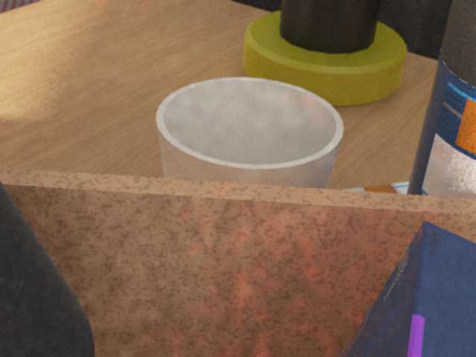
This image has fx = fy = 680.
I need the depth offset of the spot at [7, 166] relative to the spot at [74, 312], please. About 0.27 meters.
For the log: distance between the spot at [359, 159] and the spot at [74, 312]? roughly 0.33 meters
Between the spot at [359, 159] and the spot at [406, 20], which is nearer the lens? The spot at [359, 159] is closer to the camera.
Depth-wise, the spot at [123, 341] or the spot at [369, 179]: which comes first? I'd say the spot at [123, 341].
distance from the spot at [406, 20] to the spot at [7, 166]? Estimated: 0.44 meters.
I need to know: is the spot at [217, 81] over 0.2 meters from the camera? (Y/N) Y
